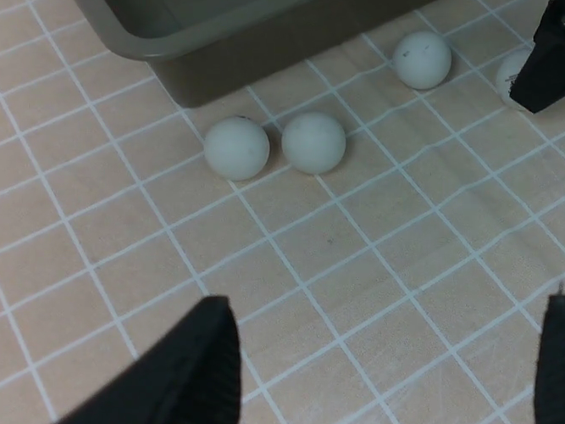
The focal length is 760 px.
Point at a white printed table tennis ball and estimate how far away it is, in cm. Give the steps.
Location: (235, 141)
Opposite edges: (214, 125), (259, 171)
Span in pixels = √((259 − 214)² + (171 − 125)²) = 64 px
Physical span ≈ 3.9 cm
Distance = focal length × physical span / span in pixels = 760 × 3.9 / 64 = 46.3 cm
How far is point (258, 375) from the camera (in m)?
0.41
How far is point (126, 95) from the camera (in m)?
0.53
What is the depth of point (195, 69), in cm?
47.5
